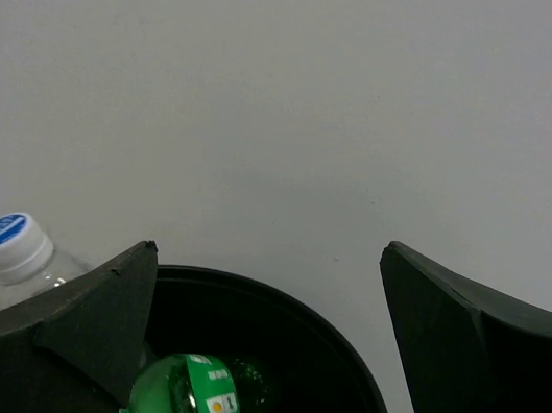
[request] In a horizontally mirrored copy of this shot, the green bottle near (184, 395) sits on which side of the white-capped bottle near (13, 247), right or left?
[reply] left
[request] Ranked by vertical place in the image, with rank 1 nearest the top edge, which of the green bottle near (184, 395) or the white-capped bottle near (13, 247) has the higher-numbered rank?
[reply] the green bottle
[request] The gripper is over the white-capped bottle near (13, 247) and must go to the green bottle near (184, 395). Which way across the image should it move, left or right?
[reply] right
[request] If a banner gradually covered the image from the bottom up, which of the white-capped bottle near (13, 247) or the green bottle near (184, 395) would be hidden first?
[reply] the green bottle
